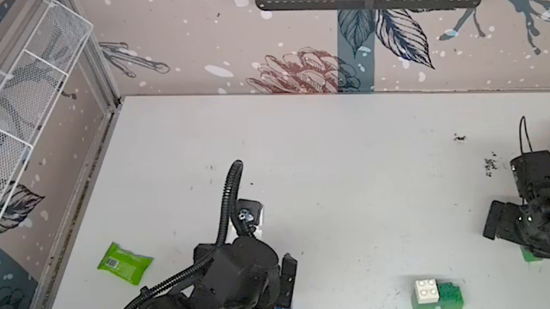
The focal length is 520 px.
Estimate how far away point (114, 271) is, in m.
0.944
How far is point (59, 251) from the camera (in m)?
1.038
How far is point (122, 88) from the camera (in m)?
1.260
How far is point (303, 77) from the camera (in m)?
1.241
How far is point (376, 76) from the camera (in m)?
1.242
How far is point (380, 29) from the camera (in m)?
1.152
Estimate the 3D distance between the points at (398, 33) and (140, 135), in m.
0.616
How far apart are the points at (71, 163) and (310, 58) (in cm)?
57.5
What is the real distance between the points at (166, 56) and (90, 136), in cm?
25.4
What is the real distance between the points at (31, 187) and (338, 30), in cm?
68.4
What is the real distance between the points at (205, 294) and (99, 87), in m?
0.804
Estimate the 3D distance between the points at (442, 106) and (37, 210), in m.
0.890
